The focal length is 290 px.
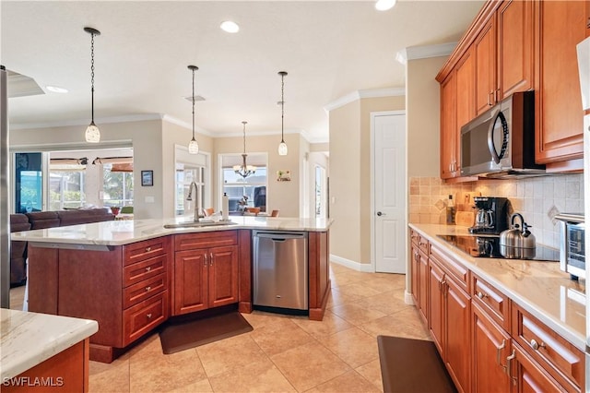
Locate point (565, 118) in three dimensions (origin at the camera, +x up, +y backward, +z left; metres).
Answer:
(0.34, -1.24, -1.17)

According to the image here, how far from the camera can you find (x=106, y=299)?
7.02ft

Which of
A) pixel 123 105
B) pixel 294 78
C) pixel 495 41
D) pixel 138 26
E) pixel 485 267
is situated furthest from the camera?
pixel 123 105

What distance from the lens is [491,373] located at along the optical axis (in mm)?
1218

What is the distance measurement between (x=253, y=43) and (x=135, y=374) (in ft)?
10.1

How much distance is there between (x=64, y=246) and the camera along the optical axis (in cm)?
219

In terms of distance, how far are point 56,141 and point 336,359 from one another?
7.37m

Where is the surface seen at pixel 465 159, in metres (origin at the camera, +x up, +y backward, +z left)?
(0.30, -2.32, -1.38)

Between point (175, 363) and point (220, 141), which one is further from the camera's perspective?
point (220, 141)

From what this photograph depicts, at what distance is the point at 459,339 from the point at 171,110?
5602mm

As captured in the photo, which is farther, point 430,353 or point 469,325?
point 430,353

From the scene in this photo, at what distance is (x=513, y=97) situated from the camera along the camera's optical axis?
4.93ft

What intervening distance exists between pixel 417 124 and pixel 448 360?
2.32 metres

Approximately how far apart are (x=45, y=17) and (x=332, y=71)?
2967 millimetres

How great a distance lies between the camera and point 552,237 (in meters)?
1.77

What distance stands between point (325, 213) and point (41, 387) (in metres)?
8.85

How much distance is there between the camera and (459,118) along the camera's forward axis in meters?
2.57

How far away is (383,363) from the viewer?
209 centimetres

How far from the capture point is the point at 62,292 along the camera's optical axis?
221 cm

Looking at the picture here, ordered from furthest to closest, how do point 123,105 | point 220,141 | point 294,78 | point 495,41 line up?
point 220,141 → point 123,105 → point 294,78 → point 495,41

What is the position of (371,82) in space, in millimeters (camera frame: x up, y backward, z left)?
(1630, -4086, -1089)

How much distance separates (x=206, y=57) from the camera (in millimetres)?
3326

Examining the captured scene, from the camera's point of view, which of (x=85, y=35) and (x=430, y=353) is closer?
(x=430, y=353)
